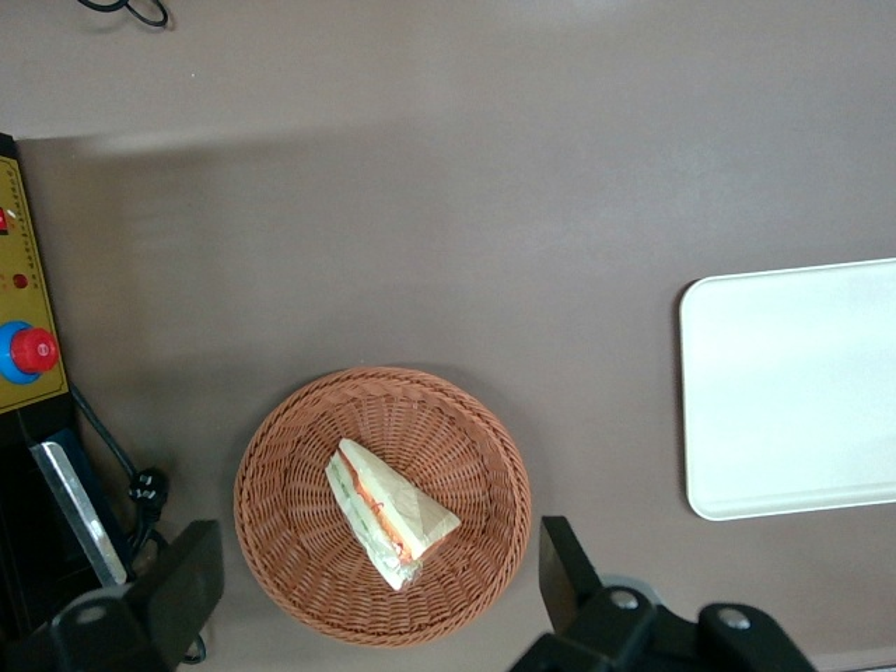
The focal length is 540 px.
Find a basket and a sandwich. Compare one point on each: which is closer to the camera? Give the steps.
Basket: at (287, 448), depth: about 56.0 cm
Sandwich: at (388, 513), depth: about 48.8 cm
Compare the depths: 48.8 < 56.0
Closer to the camera: sandwich
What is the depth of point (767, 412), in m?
0.578
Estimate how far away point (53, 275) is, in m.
0.550
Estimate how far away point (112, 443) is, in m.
0.571
